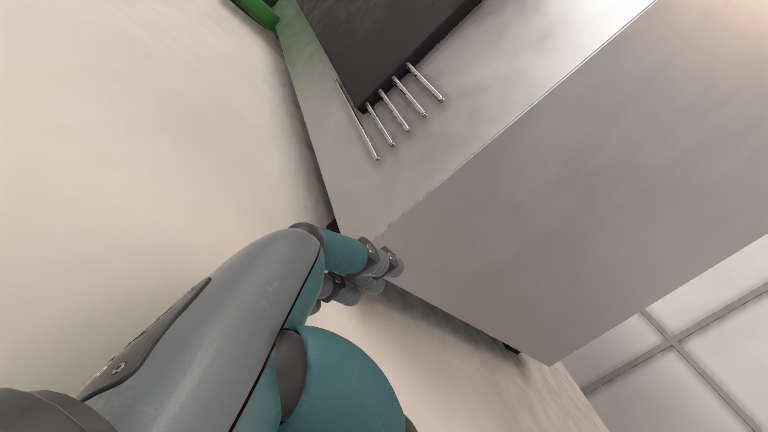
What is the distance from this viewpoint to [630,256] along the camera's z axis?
440 millimetres

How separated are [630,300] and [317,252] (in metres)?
0.565

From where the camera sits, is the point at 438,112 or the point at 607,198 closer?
the point at 438,112

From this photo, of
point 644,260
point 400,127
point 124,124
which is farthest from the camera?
point 644,260

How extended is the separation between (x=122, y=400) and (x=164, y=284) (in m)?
0.130

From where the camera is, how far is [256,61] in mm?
592

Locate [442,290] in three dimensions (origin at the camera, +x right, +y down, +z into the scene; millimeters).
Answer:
(58, 73, 363)

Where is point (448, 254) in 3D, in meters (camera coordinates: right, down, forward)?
(0.057, 0.034, 0.328)

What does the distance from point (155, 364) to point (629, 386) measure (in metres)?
1.318

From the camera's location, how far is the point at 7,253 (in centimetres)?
14.0

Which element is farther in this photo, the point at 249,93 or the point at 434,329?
the point at 249,93

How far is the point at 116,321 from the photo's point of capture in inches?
6.07

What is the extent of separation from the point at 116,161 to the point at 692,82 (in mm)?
399

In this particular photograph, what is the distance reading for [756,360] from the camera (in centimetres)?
92.7

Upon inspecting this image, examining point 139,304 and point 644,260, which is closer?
point 139,304

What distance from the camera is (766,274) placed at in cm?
98.5

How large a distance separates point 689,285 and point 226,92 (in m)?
1.300

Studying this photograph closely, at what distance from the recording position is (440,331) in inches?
17.01

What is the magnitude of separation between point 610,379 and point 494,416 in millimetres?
925

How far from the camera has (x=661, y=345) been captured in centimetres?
104.7

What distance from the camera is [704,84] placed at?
284 millimetres

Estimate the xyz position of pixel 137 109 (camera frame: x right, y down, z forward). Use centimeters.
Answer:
(-17.5, -7.6, 26.3)

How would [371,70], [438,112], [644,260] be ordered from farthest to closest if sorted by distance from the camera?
1. [644,260]
2. [371,70]
3. [438,112]
